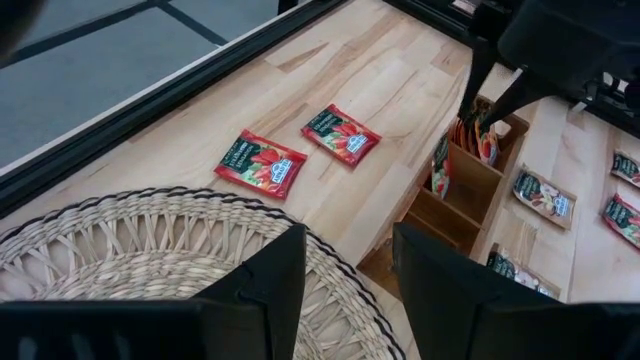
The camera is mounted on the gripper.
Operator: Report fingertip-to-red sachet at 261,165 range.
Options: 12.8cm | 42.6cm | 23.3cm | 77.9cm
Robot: 23.3cm
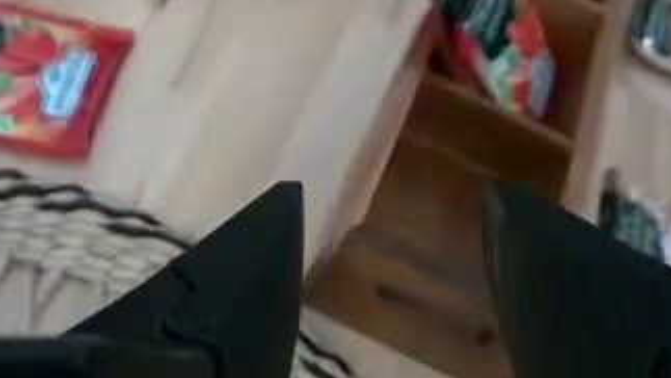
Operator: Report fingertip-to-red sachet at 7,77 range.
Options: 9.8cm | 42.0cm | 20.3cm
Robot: 20.3cm
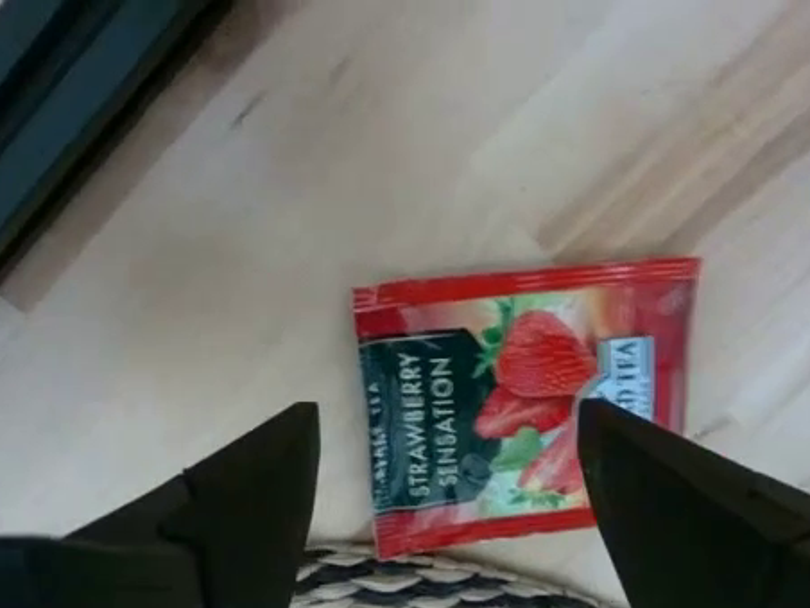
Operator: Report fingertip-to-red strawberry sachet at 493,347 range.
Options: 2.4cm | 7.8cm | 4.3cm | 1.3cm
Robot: 2.4cm
